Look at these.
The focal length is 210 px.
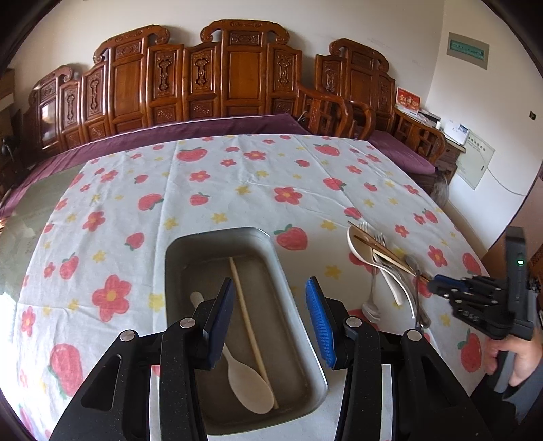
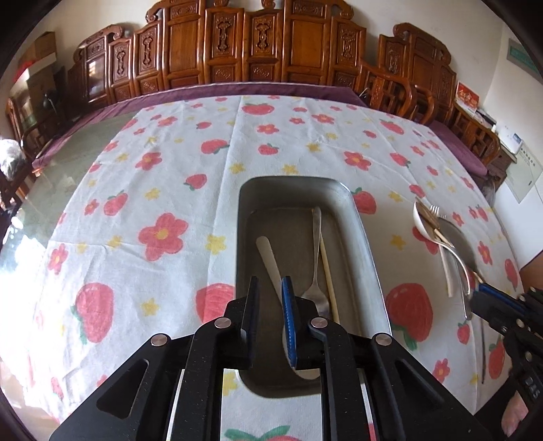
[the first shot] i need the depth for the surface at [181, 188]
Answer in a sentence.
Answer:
The distance from the camera to the surface at [181, 188] comes out to 0.375 metres.
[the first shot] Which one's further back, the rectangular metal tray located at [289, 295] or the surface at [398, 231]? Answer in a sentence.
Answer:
Given the rectangular metal tray located at [289, 295] and the surface at [398, 231], the farther one from the lens is the surface at [398, 231].
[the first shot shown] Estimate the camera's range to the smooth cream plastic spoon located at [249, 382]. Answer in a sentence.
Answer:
Along the camera's viewing axis, the smooth cream plastic spoon located at [249, 382] is 0.161 metres out.
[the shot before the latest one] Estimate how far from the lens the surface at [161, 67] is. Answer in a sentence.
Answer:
The distance from the camera to the surface at [161, 67] comes out to 0.779 metres.
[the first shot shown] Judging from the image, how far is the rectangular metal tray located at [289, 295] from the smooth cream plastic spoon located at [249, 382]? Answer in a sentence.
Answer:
The segment joining the rectangular metal tray located at [289, 295] and the smooth cream plastic spoon located at [249, 382] has a length of 0.096 metres.
